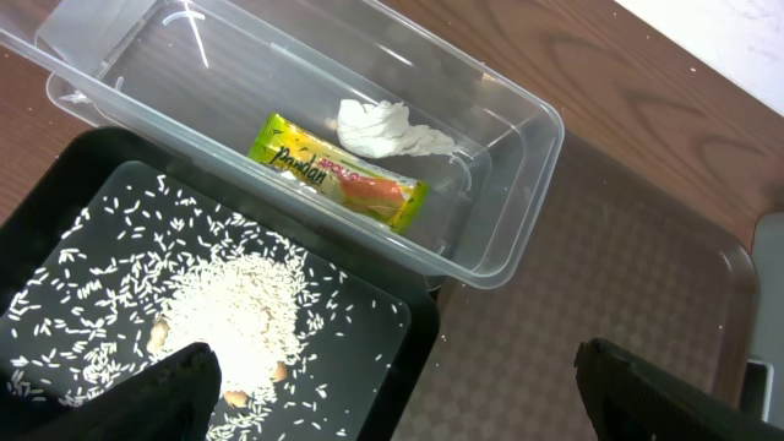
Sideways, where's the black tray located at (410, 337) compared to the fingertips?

For the black tray located at (410, 337): 1.2 cm to the right.

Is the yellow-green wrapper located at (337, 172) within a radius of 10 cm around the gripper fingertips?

nope

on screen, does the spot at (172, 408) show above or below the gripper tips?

The spot at (172, 408) appears below the gripper tips in the picture.

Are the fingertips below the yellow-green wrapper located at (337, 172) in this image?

Yep.

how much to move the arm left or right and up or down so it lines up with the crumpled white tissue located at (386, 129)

Shift 0.7 cm to the left and 0.1 cm up.

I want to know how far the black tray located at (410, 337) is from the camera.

It's roughly 31.0 cm from the lens.

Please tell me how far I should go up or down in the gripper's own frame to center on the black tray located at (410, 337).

The TCP, moving up or down in the gripper's frame to center on the black tray located at (410, 337), needs to go 14.6 cm down.

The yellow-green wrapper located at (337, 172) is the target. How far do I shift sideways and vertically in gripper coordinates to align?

To line the gripper up with the yellow-green wrapper located at (337, 172) in its own frame, it should move 4.5 cm to the left and 3.0 cm down.

